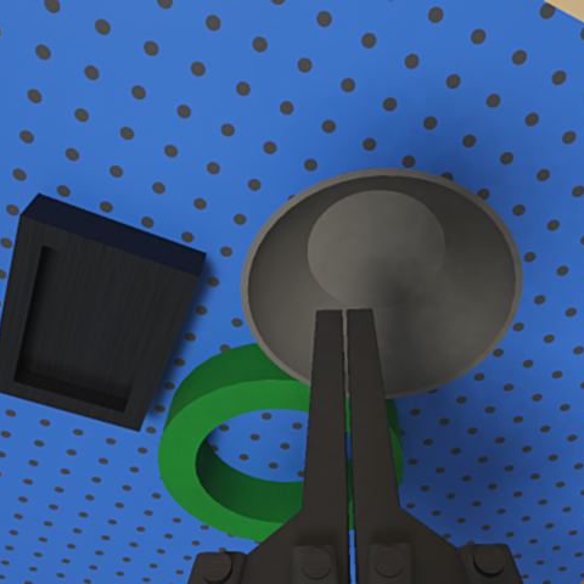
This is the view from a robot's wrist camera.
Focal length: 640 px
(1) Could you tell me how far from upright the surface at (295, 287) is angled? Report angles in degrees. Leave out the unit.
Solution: 37
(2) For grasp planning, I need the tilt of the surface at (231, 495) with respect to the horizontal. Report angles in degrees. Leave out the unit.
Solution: 90
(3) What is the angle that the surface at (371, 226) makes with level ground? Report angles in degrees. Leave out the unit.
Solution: 0
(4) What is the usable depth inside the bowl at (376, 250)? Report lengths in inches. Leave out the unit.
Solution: 1
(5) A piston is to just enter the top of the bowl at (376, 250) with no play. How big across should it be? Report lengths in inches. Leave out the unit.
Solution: 4
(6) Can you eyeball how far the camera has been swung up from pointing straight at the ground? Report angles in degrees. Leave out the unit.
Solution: 35
